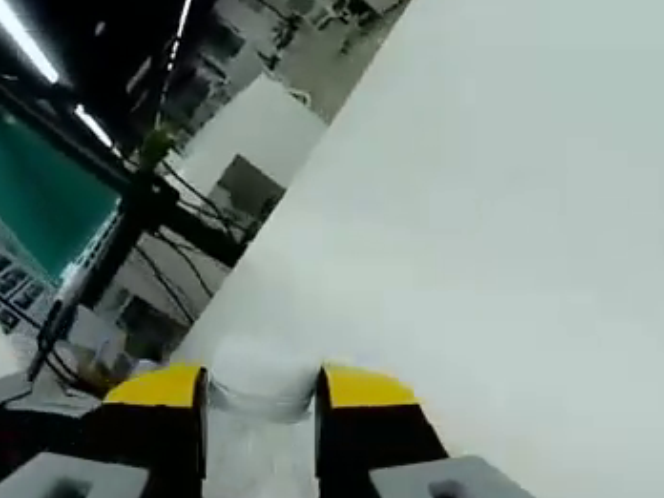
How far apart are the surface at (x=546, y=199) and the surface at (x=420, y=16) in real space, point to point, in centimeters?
38.3 cm
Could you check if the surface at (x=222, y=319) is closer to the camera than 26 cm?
no
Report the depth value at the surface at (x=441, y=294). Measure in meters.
0.197 m
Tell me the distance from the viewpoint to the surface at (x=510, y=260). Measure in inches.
6.8 in
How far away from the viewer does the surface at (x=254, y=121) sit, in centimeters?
179.9 cm
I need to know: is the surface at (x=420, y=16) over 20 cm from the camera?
yes
